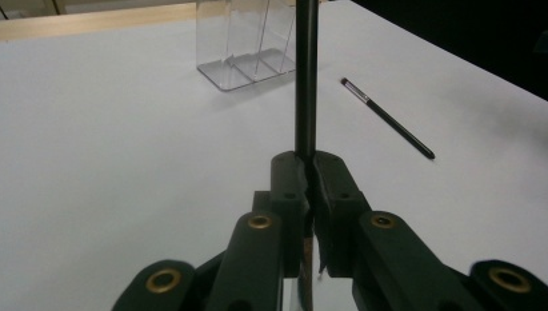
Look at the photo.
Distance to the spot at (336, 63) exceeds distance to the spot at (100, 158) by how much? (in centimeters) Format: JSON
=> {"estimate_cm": 19.0}
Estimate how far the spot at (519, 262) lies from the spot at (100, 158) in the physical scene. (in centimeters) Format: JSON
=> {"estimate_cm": 34.9}
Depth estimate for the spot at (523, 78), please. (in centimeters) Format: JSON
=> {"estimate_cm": 77.8}
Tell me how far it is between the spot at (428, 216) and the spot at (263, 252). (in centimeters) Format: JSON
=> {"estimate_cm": 23.6}
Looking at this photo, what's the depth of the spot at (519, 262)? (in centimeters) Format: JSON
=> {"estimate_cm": 23.5}
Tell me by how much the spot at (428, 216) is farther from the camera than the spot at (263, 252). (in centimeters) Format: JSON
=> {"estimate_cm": 18.9}
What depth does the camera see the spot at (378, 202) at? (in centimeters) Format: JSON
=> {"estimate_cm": 25.1}
